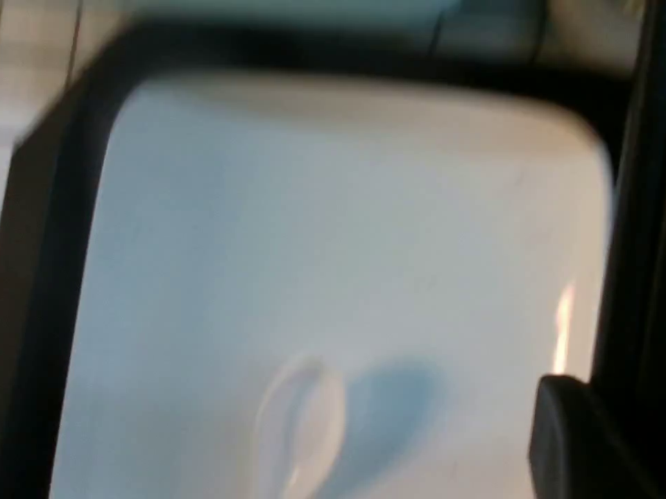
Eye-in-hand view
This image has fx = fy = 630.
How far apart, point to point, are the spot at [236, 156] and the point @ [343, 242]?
about 64mm
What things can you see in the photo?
A white spoon-shaped object, a smooth white surface with rounded corners, a dark border around it, and dark gripper parts at the right edge.
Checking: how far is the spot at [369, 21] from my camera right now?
about 278mm
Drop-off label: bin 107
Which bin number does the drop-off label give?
The label gives bin 107.
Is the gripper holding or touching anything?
Nothing that can be seen
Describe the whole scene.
The view is blurry and looks onto a smooth white surface with rounded corners, framed by a dark border. A white spoon-shaped object lies near the bottom and casts a bluish shadow to its right. Dark parts show along the right edge, and there are blurred pale and bluish shapes at the top.
